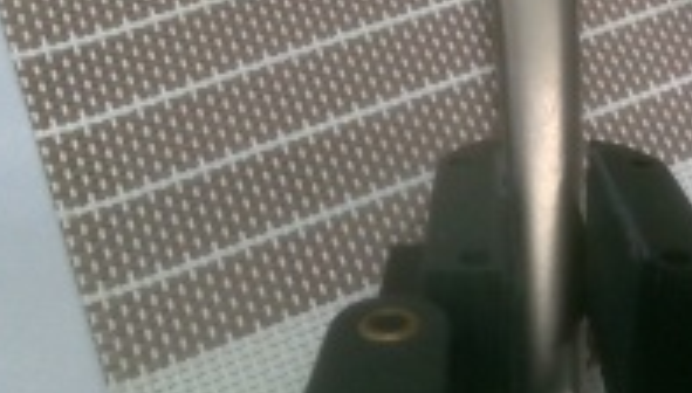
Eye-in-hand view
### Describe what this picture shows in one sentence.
A dark gripper is around a shiny metal rod or handle, above a brown and white woven mat with pale stripes on a light surface.

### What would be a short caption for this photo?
Gripper holding a metal handle over a woven mat

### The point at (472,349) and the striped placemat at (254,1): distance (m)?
0.069

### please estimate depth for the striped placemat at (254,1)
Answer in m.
0.119

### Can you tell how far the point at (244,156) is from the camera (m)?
0.113

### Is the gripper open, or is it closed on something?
Closed on something

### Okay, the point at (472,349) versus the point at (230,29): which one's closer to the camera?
point at (472,349)

